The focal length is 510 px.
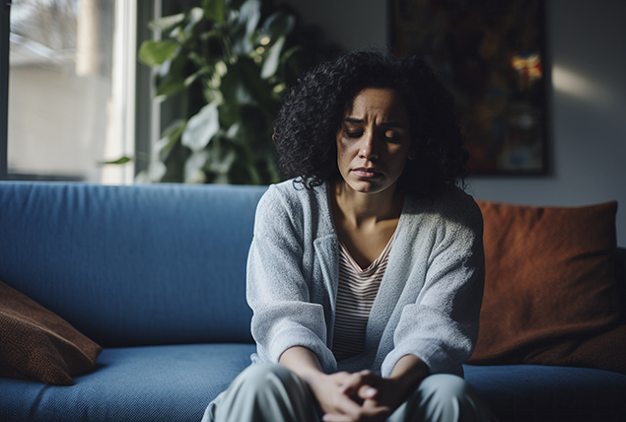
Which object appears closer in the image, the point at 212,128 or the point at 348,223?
the point at 348,223

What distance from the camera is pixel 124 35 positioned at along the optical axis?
8.79 feet

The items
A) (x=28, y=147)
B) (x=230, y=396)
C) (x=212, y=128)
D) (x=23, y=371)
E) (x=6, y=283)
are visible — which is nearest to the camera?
(x=230, y=396)

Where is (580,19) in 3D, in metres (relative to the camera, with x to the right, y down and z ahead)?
(1.55, -1.11, 2.93)

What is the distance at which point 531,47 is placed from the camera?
2.98m

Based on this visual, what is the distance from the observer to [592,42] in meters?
2.92

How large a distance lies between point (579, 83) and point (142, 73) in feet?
8.13

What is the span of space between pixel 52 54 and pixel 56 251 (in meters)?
1.06

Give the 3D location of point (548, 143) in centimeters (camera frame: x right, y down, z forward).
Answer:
(138, -40, 297)

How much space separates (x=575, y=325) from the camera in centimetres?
146

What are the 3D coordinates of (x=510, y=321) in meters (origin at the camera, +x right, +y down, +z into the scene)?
(0.59, 0.33, 1.51)

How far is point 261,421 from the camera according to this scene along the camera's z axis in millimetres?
827

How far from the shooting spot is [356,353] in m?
1.23

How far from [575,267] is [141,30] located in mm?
2380

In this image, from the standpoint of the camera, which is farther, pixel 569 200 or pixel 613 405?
pixel 569 200

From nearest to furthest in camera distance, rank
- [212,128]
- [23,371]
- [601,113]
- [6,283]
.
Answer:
[23,371], [6,283], [212,128], [601,113]

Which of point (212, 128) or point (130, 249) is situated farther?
point (212, 128)

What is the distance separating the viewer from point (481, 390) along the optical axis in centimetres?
127

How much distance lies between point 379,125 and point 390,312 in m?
0.43

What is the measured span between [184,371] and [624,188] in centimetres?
268

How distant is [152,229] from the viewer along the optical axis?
1.64m

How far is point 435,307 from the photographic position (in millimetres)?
1105

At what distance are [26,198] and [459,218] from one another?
4.25 feet
